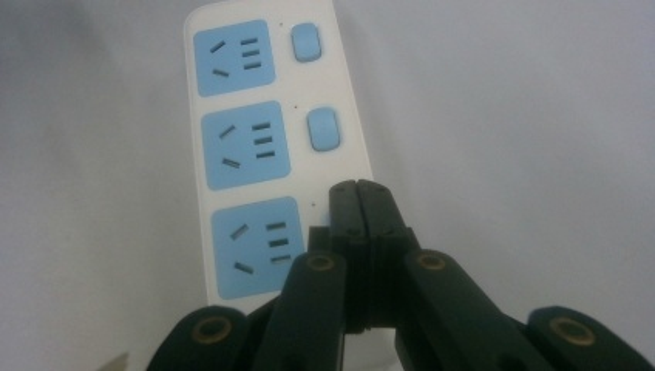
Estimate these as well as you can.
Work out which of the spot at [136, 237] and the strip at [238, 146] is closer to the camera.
The strip at [238, 146].
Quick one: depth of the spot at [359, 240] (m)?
Depth: 0.080m.
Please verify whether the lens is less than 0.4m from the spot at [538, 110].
Yep.
